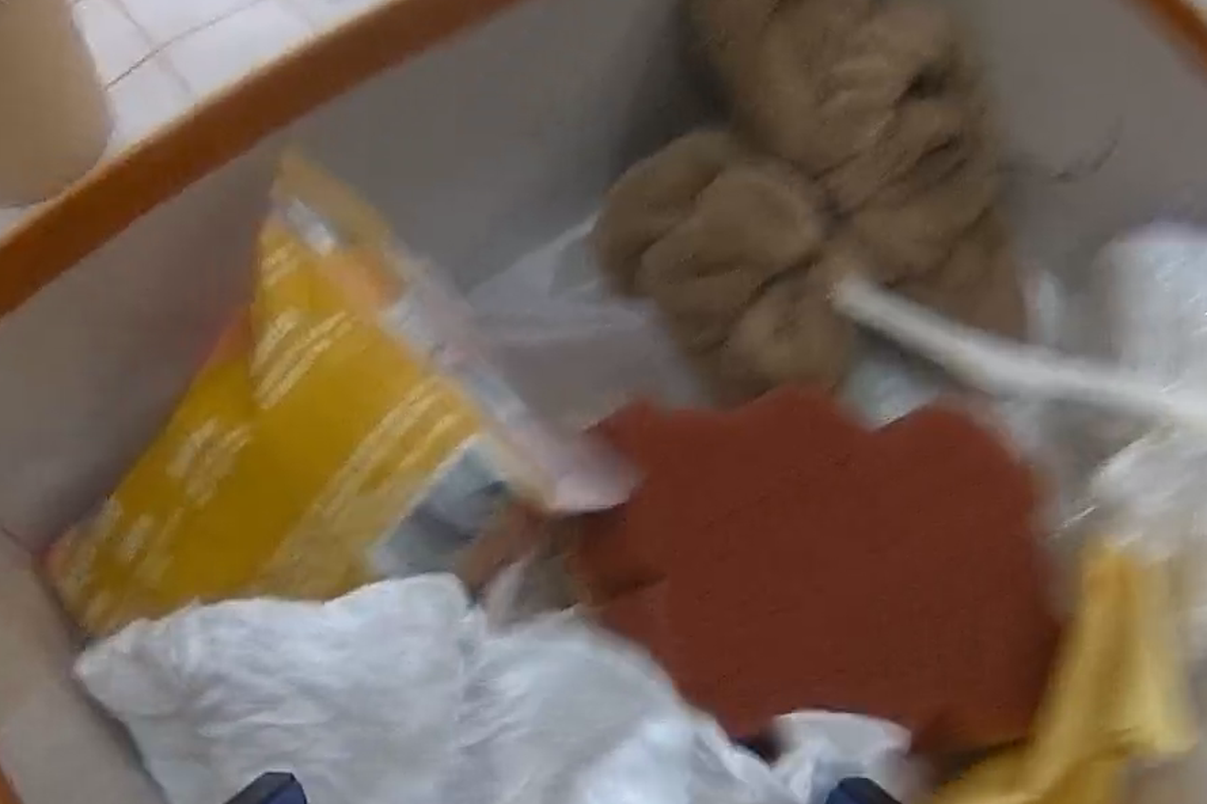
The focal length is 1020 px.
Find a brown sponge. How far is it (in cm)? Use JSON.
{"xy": [891, 602], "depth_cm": 19.9}
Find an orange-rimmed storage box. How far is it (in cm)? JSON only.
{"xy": [484, 106], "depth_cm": 19.5}
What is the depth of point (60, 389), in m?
0.179
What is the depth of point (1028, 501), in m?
0.212
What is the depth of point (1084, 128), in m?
0.228
